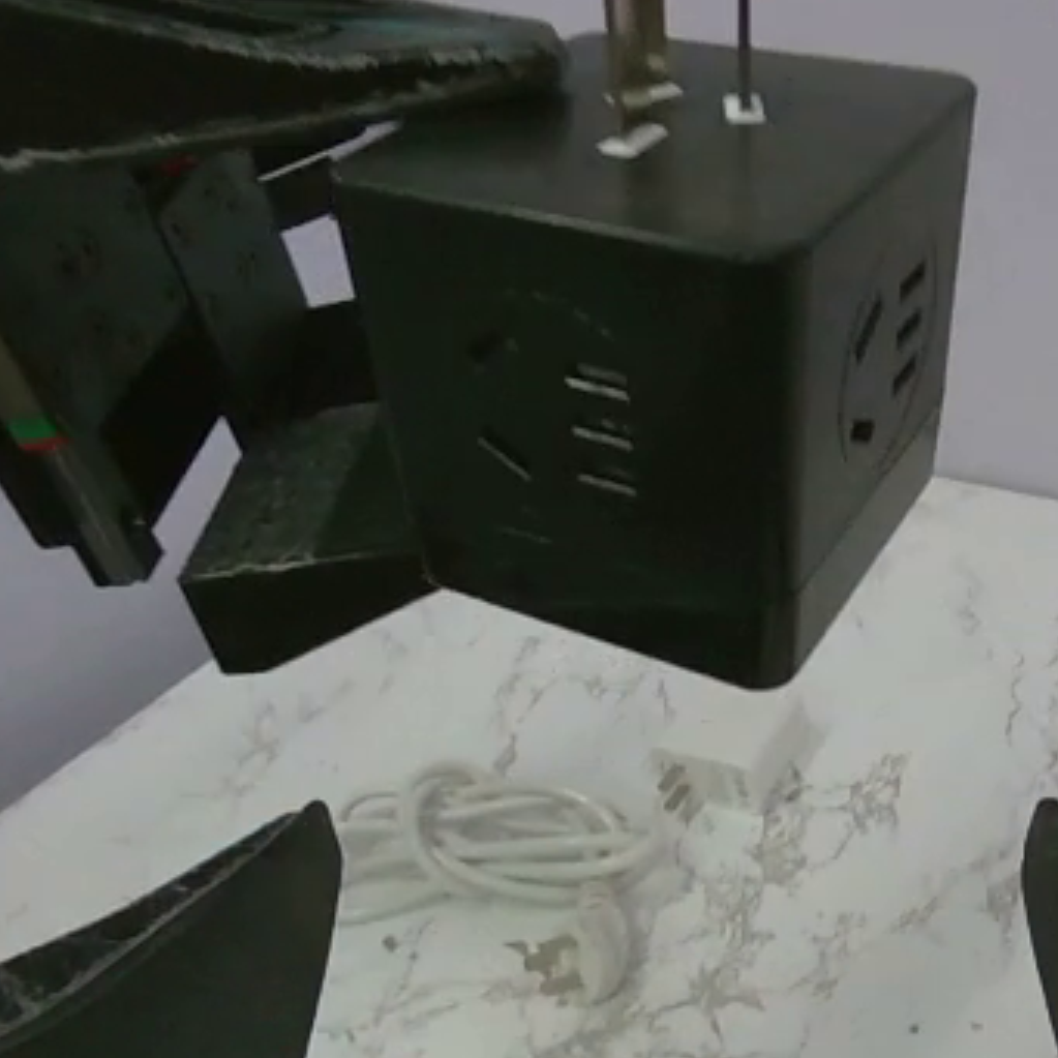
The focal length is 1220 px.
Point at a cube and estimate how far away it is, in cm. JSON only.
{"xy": [671, 333], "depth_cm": 12.9}
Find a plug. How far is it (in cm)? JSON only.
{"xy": [591, 950], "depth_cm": 47.8}
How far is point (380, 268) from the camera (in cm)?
14.3
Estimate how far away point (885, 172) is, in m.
0.133
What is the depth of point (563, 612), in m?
0.161
